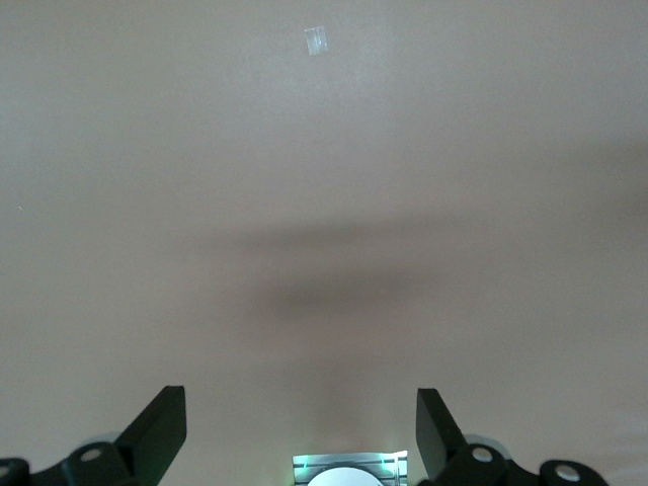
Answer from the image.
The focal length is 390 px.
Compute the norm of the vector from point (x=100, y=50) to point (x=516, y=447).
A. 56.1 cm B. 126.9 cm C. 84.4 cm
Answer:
C
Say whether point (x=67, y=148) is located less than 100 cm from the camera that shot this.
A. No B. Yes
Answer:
B
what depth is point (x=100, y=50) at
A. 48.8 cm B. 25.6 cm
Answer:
A
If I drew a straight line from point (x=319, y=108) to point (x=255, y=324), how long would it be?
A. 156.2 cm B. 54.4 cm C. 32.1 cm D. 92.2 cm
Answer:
C
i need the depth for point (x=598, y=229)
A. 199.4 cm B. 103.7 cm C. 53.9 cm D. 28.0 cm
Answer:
C
